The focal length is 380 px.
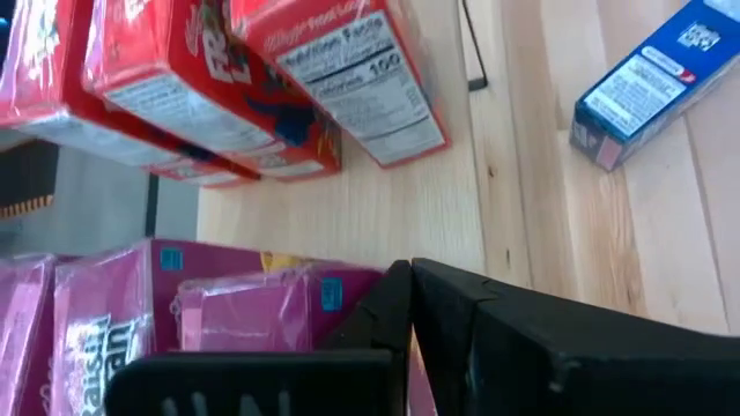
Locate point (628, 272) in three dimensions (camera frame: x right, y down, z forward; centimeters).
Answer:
(19.5, 4.6, 28.3)

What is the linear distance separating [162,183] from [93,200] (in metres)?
0.569

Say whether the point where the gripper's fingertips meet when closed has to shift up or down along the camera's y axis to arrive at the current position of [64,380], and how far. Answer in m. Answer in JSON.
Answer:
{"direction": "down", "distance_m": 0.029}

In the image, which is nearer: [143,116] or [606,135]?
[143,116]

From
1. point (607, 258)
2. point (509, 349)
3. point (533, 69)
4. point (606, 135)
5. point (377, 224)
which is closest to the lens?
point (509, 349)

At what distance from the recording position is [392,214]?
21.3cm

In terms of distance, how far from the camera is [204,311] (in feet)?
0.311

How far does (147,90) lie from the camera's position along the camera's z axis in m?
0.131

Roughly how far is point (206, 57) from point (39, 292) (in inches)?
3.85

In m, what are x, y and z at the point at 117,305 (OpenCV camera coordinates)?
(-0.072, 0.026, 0.104)

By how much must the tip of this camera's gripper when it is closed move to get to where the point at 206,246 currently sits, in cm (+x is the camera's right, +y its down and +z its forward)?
(-6.7, -0.7, 1.6)

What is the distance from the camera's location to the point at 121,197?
1.928m

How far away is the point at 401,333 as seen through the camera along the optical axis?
0.205ft

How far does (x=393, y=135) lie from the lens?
176 mm

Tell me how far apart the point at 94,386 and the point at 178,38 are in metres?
0.110

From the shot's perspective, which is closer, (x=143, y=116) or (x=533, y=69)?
(x=143, y=116)

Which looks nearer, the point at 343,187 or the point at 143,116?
the point at 143,116

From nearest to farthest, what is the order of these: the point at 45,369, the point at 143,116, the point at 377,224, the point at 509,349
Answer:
the point at 509,349
the point at 45,369
the point at 143,116
the point at 377,224

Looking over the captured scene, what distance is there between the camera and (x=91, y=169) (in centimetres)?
209.8

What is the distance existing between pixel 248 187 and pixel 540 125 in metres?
0.253

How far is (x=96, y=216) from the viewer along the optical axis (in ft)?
6.548

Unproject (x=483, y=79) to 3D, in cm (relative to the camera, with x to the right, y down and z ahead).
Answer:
(10.7, -12.8, 36.0)

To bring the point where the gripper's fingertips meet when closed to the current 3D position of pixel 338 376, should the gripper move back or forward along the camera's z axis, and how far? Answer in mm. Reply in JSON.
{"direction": "back", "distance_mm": 74}

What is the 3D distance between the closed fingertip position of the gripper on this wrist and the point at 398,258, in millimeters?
98

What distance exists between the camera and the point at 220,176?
23.4cm

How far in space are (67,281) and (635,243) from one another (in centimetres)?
34.1

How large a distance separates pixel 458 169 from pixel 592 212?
0.166 metres
